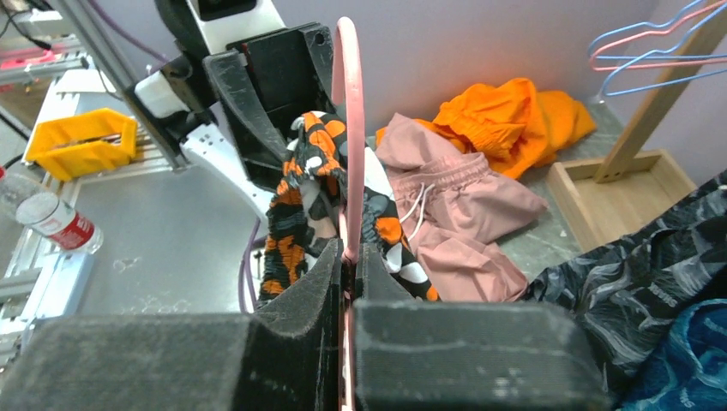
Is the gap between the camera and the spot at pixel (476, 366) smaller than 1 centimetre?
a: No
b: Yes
a
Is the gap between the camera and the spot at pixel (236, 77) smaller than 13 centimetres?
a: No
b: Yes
a
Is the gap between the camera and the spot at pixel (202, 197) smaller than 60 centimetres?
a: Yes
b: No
b
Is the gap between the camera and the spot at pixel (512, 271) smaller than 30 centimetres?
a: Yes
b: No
b
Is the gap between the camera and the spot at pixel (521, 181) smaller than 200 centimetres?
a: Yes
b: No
a
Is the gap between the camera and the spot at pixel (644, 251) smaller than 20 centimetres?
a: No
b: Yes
a
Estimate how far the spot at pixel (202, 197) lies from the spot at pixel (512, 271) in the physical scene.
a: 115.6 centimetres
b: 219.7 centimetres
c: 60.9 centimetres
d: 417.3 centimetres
c
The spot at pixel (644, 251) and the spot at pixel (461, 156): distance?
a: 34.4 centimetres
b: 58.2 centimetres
a
